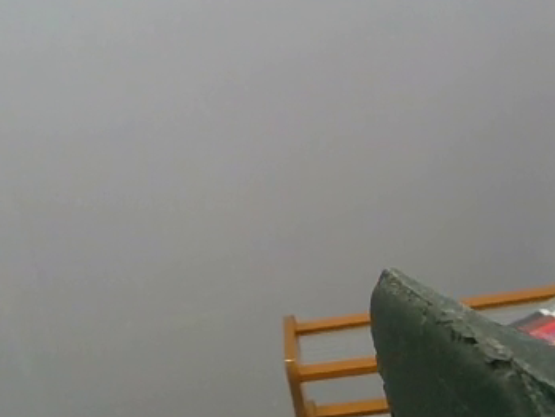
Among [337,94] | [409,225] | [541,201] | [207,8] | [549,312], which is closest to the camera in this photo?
[549,312]

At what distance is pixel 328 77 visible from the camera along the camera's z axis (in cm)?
85.0

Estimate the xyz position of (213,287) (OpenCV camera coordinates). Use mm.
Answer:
(-80, 96, 841)

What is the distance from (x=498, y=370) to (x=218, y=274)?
75.4 centimetres

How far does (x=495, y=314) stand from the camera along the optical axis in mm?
715

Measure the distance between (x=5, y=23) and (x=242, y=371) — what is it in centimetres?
50.5

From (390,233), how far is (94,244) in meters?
0.396

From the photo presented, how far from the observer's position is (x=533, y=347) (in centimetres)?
10.3

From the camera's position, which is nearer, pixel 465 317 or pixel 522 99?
pixel 465 317

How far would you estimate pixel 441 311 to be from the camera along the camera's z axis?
11.7cm

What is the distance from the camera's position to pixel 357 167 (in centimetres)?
89.6

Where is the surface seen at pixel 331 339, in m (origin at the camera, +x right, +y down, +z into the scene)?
(0.053, 0.135, 0.730)

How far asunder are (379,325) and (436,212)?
840 mm

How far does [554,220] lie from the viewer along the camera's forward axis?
1.060m

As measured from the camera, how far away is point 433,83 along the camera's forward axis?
918 mm

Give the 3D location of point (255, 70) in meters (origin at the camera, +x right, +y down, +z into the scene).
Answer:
(-0.028, -0.160, 0.805)

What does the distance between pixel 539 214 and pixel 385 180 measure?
26.8cm

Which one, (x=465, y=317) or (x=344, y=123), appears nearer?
(x=465, y=317)

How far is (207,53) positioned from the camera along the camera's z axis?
77.4cm

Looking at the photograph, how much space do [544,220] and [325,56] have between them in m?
0.433

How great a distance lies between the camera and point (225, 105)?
0.798m

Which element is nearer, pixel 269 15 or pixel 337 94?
pixel 269 15

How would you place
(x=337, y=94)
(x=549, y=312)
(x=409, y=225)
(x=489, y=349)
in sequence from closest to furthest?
(x=489, y=349) → (x=549, y=312) → (x=337, y=94) → (x=409, y=225)
